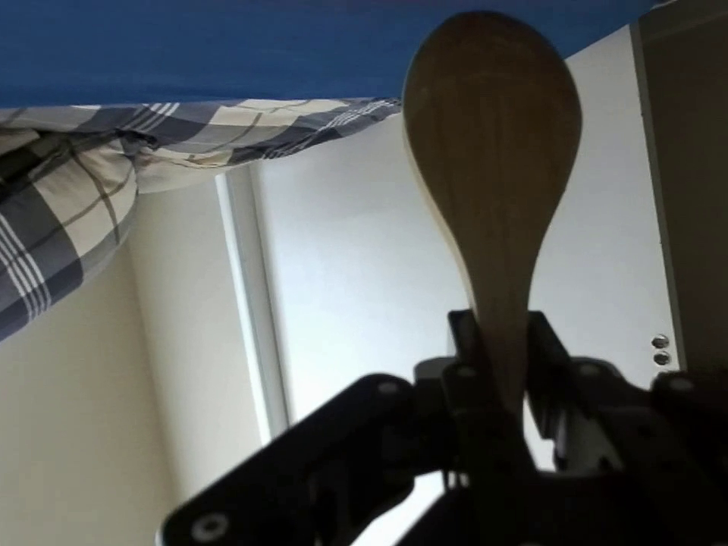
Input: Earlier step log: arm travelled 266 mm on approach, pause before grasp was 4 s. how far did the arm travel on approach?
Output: 266 mm
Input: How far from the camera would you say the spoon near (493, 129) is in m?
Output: I'd say 0.159 m.
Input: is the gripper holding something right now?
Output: Yes, it is.
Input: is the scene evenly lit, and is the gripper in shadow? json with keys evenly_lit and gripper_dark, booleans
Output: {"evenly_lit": false, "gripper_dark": true}
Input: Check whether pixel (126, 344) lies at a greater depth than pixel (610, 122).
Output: yes
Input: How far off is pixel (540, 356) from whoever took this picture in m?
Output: Looks like 0.139 m.
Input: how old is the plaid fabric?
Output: Can't tell from the photo.
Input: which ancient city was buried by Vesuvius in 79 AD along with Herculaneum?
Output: Pompeii
